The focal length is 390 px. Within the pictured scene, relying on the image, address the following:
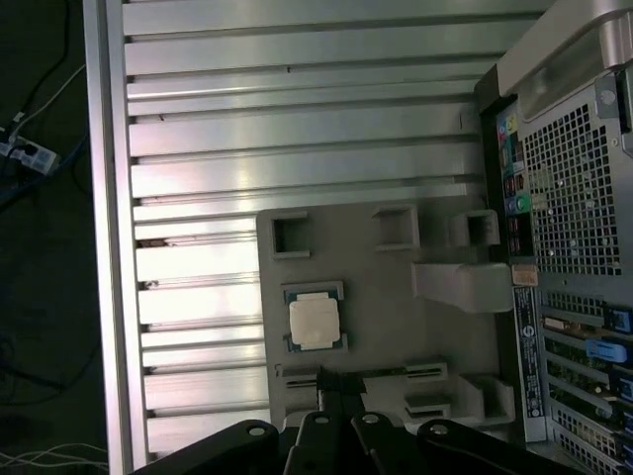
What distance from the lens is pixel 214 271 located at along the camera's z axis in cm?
36.7

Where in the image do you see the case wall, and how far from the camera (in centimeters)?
[574, 198], 26.8 centimeters

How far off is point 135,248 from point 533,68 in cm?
36.4

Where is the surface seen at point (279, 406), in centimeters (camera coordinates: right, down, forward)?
(-3.4, 15.0, 35.6)

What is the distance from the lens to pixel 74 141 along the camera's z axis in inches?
46.48

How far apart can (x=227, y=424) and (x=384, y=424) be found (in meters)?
0.290

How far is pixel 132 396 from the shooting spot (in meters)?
0.360

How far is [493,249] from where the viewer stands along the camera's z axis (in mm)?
361

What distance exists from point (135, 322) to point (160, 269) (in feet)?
0.176

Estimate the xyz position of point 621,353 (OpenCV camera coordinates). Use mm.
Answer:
(183, 67, 232)

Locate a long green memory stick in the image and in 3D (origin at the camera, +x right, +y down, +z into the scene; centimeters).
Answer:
(396,372), at (7.1, 11.6, 34.8)

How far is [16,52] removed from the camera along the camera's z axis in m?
1.184

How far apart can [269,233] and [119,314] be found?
168 millimetres

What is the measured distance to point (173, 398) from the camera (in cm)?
36.3

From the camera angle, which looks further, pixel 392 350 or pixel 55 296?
pixel 55 296

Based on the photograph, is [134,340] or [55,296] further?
[55,296]

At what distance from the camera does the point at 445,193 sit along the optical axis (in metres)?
0.376

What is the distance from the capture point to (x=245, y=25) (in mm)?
377

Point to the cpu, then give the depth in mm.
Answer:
(315, 321), 346 mm

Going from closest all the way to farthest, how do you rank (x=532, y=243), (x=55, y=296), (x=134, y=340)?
(x=532, y=243) → (x=134, y=340) → (x=55, y=296)
